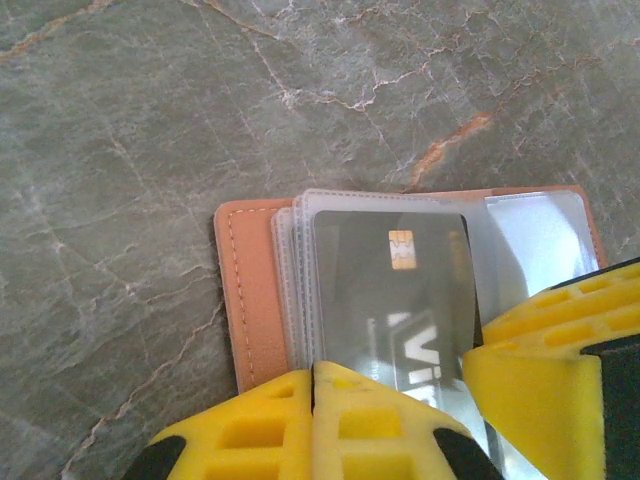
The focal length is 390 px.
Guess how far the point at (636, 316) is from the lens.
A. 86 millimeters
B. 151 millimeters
A. 86 millimeters
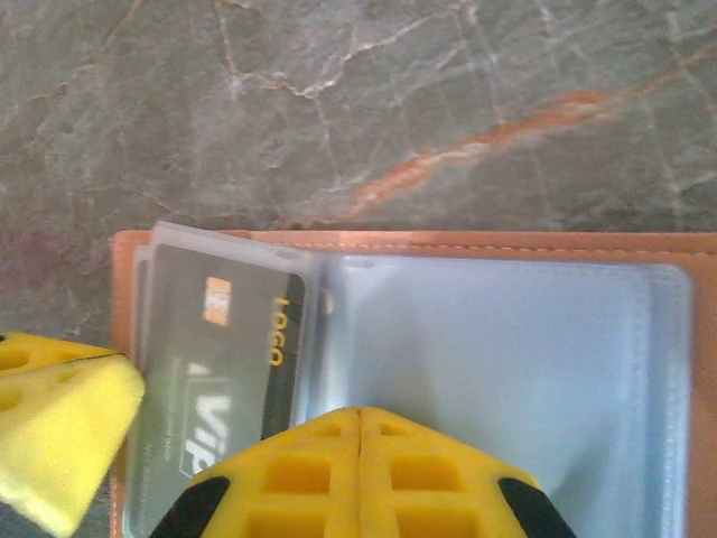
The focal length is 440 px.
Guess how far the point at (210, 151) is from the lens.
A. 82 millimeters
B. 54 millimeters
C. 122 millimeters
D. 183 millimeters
C. 122 millimeters
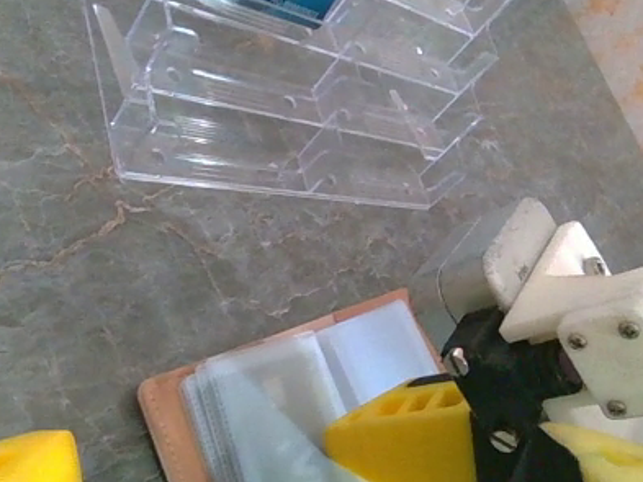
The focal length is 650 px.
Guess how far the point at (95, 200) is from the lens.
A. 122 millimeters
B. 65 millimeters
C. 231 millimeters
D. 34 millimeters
C. 231 millimeters
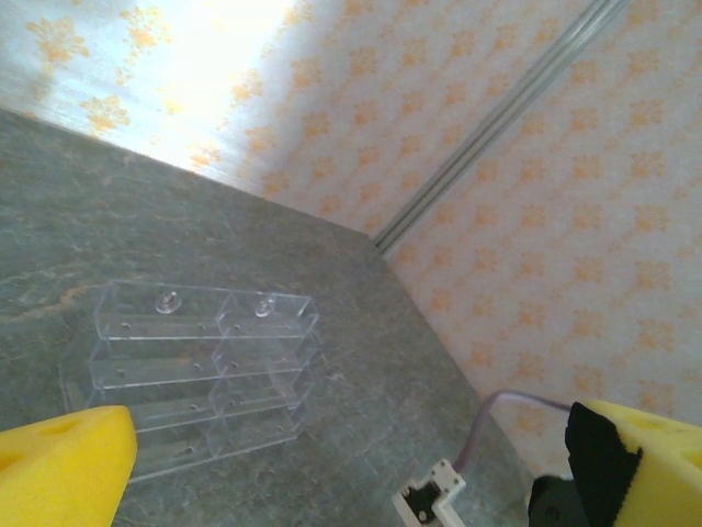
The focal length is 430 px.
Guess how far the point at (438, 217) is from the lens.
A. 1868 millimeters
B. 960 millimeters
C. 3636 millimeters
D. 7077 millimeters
B. 960 millimeters
